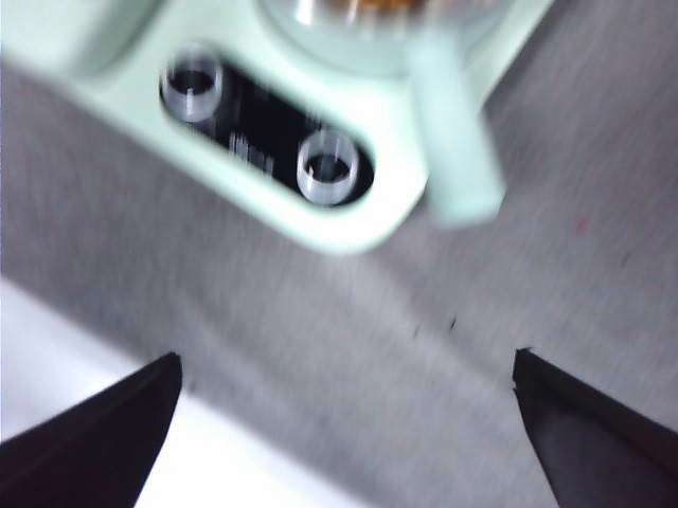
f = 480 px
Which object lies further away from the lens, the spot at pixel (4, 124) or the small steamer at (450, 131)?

the spot at pixel (4, 124)

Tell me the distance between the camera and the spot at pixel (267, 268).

33.3 cm

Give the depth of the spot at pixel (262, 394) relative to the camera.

33.4 cm

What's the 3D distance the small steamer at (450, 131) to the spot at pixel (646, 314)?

22.0 cm

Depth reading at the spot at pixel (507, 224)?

32.8 cm

